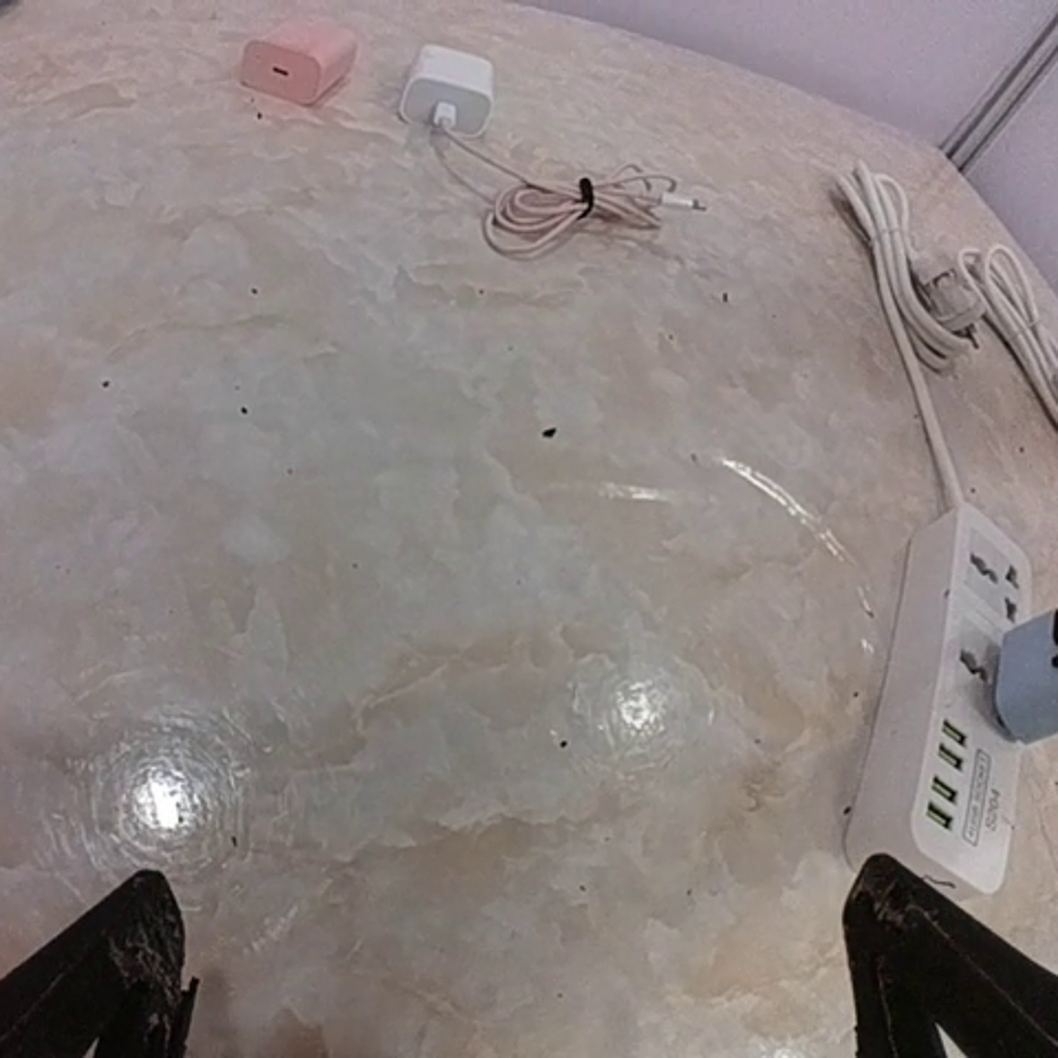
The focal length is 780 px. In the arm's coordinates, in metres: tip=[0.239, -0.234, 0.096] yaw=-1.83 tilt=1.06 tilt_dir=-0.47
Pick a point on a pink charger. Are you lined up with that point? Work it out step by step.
Pink charger: pixel (303, 56)
Where the gripper would land if it went straight down: (381, 940)
Gap right in the picture ≈ -0.072 m
Gap up in the picture ≈ 0.336 m
Picture right, in the arm's axes = (cos(yaw), sin(yaw)) = (cos(-1.83), sin(-1.83)) = (-0.256, -0.967)
Picture up, in the arm's axes = (-sin(yaw), cos(yaw)) = (0.967, -0.256)
Move = gap right × picture right + gap up × picture up = -0.072 × (-0.256, -0.967) + 0.336 × (0.967, -0.256) = (0.343, -0.016) m
New position = tip + move = (0.239, -0.234) + (0.343, -0.016) = (0.582, -0.250) m
Distance to move = √(0.343² + (-0.016)²) = 0.343 m
Lined up (within 0.02 m)? 0.343 ≥ 0.02, so no
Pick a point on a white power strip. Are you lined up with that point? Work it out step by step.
White power strip: pixel (933, 805)
Where the gripper would land if it went straight down: (381, 940)
Gap right in the picture ≈ 0.160 m
Gap up in the picture ≈ 0.029 m
Picture right, in the arm's axes = (cos(yaw), sin(yaw)) = (cos(-1.83), sin(-1.83)) = (-0.256, -0.967)
Picture up, in the arm's axes = (-sin(yaw), cos(yaw)) = (0.967, -0.256)
Move = gap right × picture right + gap up × picture up = 0.160 × (-0.256, -0.967) + 0.029 × (0.967, -0.256) = (-0.013, -0.162) m
New position = tip + move = (0.239, -0.234) + (-0.013, -0.162) = (0.226, -0.396) m
Distance to move = √((-0.013)² + (-0.162)²) = 0.163 m
Lined up (within 0.02 m)? 0.163 ≥ 0.02, so no
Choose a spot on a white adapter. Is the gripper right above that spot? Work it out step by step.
White adapter: pixel (459, 78)
Where the gripper would land if it went straight down: (381, 940)
Gap right in the picture ≈ 0.001 m
Gap up in the picture ≈ 0.347 m
Picture right, in the arm's axes = (cos(yaw), sin(yaw)) = (cos(-1.83), sin(-1.83)) = (-0.256, -0.967)
Picture up, in the arm's axes = (-sin(yaw), cos(yaw)) = (0.967, -0.256)
Move = gap right × picture right + gap up × picture up = 0.001 × (-0.256, -0.967) + 0.347 × (0.967, -0.256) = (0.335, -0.090) m
New position = tip + move = (0.239, -0.234) + (0.335, -0.090) = (0.574, -0.324) m
Distance to move = √(0.335² + (-0.090)²) = 0.347 m
Lined up (within 0.02 m)? 0.347 ≥ 0.02, so no
